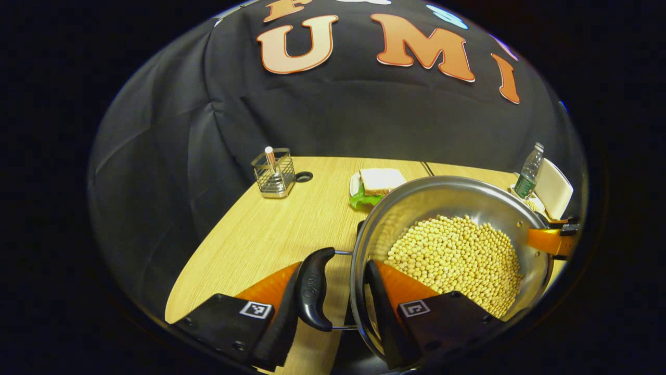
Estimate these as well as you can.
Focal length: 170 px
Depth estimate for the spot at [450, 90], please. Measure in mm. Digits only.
337
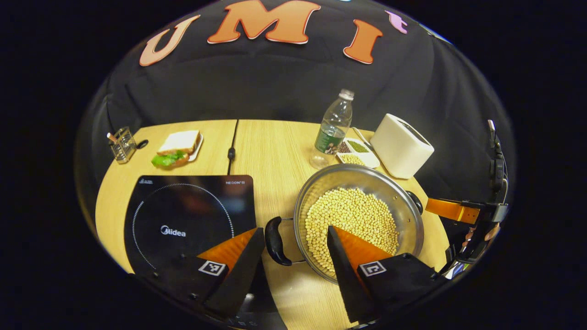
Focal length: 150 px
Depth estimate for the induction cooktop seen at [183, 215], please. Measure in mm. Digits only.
166
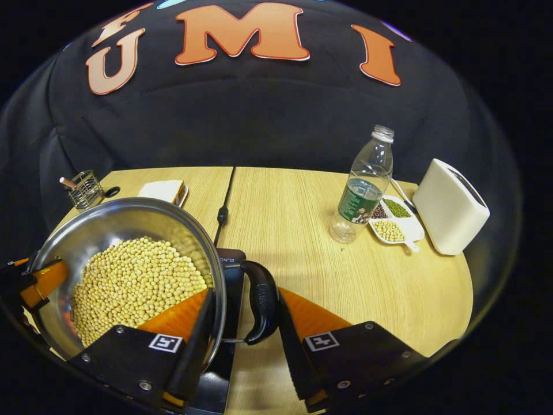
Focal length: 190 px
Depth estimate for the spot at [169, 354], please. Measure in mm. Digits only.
45
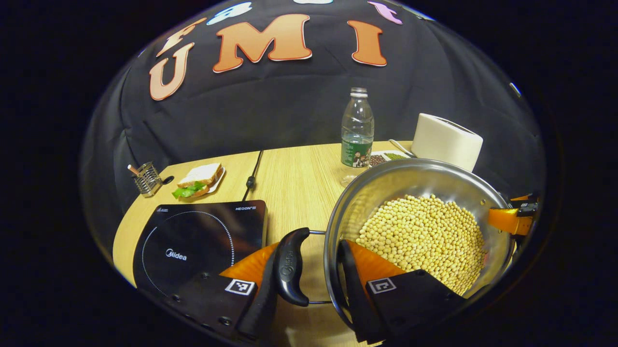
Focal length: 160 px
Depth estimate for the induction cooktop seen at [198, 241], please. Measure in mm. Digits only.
151
